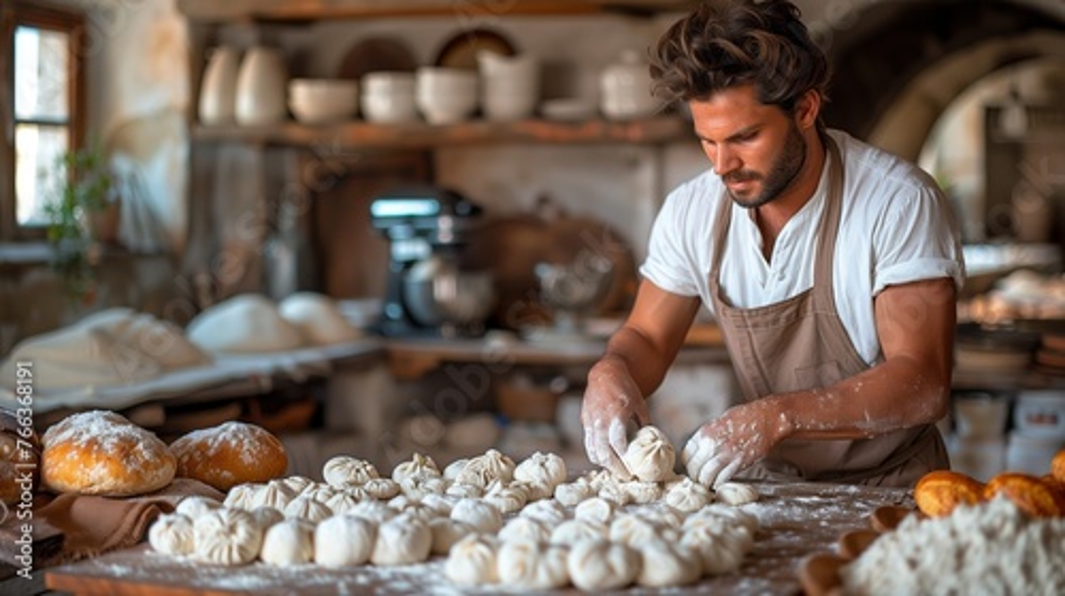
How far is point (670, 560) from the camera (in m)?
2.117
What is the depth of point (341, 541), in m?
2.242
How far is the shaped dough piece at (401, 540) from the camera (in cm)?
224.8
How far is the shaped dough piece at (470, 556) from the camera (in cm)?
214.5
